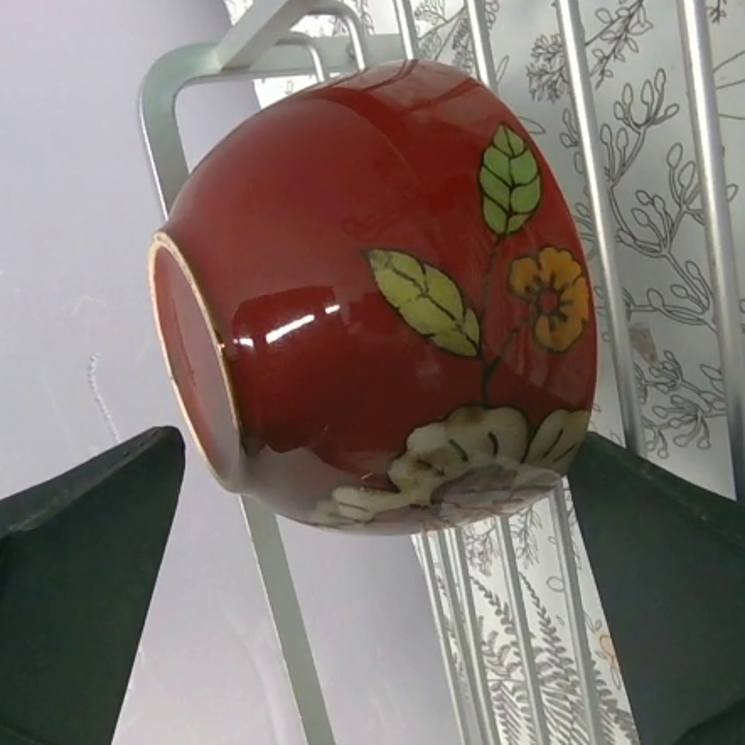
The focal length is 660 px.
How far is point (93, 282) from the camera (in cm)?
33.9
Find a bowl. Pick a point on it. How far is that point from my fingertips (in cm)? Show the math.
Where the fingertips would meet: at (375, 441), depth ≈ 14.9 cm
Bowl: at (373, 297), depth ≈ 10.2 cm
Forward = object depth - fingertip depth = 10.2 - 14.9 = -4.7 cm
Right of the fingertips ≈ 0.0 cm
Down from the fingertips ≈ -2.8 cm
Straight-line distance = sqrt(forward^2 + right^2 + down^2) = sqrt((-4.7)^2 + 0.0^2 + (-2.8)^2) = 5.5 cm
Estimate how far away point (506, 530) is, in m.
0.253
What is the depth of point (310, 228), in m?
0.105
